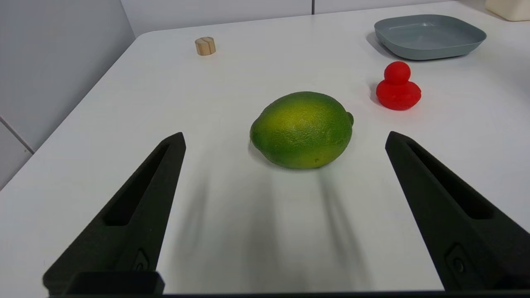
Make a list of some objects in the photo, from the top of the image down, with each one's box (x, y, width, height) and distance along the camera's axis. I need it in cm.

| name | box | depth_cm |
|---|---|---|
| gray plastic tray | [374, 14, 113, 46] | 42.9 |
| small wooden block | [195, 37, 21, 19] | 45.0 |
| red rubber duck | [376, 61, 45, 49] | 28.5 |
| green lime | [250, 91, 104, 78] | 20.9 |

